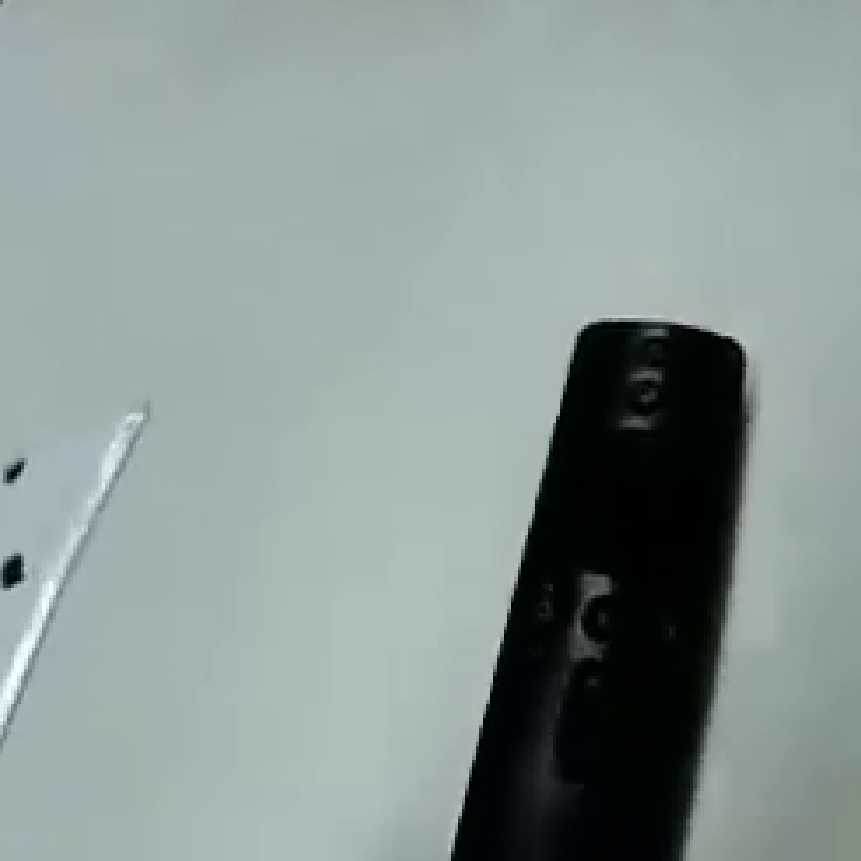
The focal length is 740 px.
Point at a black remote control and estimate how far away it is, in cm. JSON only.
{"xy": [582, 778], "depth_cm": 12.6}
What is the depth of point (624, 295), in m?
0.180
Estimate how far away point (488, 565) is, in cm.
15.8
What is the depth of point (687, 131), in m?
0.203
